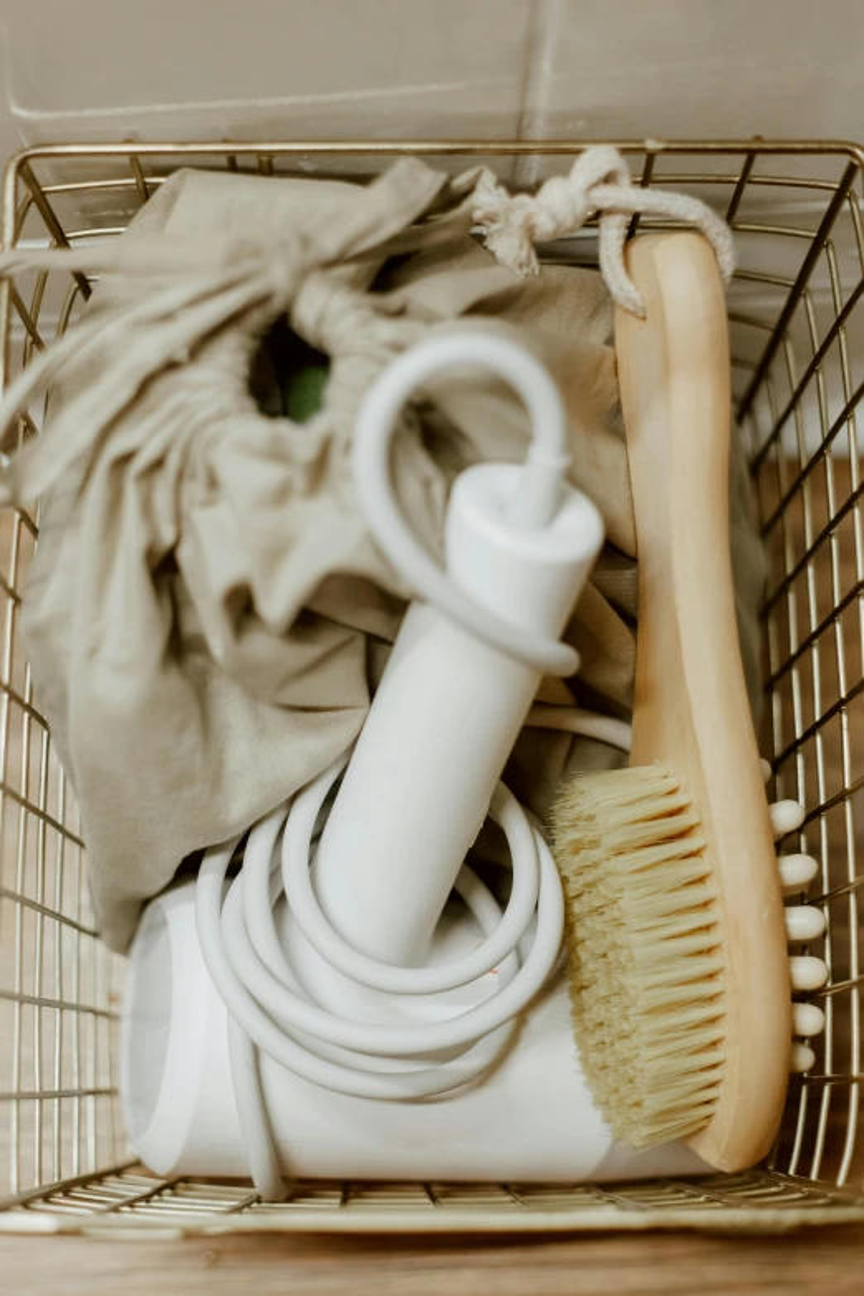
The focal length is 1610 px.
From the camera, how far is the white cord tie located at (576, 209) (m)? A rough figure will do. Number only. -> 0.41
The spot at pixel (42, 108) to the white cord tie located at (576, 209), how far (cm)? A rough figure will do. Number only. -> 15
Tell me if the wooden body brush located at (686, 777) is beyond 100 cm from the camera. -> no
